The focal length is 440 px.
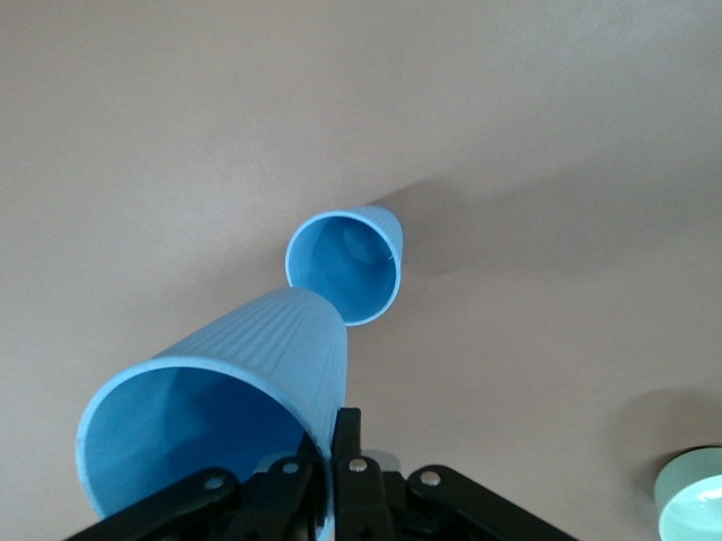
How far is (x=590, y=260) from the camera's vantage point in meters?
0.37

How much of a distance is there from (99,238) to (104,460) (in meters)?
0.40

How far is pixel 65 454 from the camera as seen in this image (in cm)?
59.2

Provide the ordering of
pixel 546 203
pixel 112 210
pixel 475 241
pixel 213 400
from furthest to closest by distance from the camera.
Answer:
pixel 112 210
pixel 475 241
pixel 546 203
pixel 213 400

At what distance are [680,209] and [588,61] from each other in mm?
136

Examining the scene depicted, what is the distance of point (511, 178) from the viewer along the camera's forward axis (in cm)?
35.9

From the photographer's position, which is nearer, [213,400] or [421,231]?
[213,400]

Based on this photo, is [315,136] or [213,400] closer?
[213,400]

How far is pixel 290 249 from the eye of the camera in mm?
294

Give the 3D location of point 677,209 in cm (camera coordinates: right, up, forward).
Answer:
(24.6, 5.0, 33.9)

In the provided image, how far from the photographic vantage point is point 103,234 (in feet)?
1.53

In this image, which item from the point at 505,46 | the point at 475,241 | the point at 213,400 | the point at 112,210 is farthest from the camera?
the point at 112,210

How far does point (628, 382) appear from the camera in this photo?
1.288 feet

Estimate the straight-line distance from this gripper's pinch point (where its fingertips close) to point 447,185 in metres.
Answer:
0.26

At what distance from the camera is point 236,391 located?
0.674 feet

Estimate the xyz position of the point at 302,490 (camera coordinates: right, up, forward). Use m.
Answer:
(-0.015, -0.054, 0.107)

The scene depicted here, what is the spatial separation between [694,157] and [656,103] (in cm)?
5.1

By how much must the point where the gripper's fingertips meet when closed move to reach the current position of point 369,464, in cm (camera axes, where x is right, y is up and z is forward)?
(1.2, 0.8, -4.6)

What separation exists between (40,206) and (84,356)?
18.6 centimetres

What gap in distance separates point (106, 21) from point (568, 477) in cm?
62.0

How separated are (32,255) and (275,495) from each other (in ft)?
1.76

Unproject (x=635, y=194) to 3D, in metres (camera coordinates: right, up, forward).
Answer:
(0.215, 0.062, 0.342)

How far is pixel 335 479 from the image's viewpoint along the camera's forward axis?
4.40 inches

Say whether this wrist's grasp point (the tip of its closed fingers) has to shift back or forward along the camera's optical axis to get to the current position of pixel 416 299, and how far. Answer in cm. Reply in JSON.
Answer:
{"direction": "forward", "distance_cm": 24.9}

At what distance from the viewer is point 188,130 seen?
407mm

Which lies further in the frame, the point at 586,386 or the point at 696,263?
the point at 586,386

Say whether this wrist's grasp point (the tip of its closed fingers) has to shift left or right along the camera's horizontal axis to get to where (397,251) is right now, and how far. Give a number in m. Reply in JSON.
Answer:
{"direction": "right", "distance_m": 0.034}
